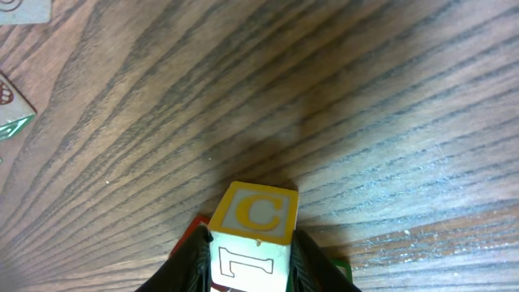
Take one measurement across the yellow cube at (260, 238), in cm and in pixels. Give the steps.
Physical span ≈ 2.7 cm
Edges: (211, 232), (290, 243)
Span in pixels = √((290 - 211)² + (243 - 232)²) = 80 px
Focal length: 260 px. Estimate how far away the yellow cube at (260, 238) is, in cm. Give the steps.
Depth = focal length · physical span / span in pixels = 260 · 2.7 / 80 = 8.8 cm
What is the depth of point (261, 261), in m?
0.090
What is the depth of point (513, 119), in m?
0.080
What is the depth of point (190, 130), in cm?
11.2
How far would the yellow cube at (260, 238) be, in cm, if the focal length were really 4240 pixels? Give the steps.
Depth = focal length · physical span / span in pixels = 4240 · 2.7 / 80 = 143.1 cm
